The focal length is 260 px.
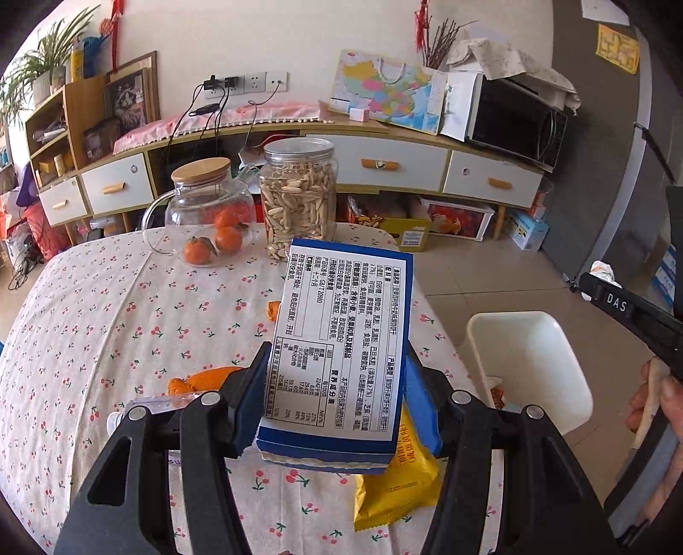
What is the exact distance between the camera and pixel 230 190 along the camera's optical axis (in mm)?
314

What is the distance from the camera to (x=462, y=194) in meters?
0.865

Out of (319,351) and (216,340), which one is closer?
(319,351)

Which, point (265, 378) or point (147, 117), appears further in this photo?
point (147, 117)

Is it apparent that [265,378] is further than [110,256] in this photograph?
No

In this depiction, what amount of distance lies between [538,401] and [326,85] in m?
1.170

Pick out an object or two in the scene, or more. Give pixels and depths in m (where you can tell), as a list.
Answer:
- bin (534,363): 0.395 m
- clear plastic bottle (150,406)
- table remain orange peels (205,380): 0.197 m
- yellow snack packet (397,478): 0.152 m
- blue-and-white food box (342,333): 0.104 m

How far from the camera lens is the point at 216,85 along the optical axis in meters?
0.711

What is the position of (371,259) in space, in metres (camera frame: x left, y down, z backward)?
(-0.016, -0.010, -0.116)

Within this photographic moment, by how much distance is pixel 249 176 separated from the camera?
2.541 feet

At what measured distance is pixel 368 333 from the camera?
104 millimetres

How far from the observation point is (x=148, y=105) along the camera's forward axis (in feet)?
2.318

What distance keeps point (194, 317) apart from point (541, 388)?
1.936ft

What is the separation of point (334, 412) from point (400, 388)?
2.7 cm

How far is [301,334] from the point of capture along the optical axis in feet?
0.339

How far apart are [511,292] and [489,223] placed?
37.4 cm

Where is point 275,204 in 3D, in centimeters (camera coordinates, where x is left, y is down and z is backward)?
(7.1, -9.3, -29.6)

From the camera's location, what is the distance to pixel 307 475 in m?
0.164
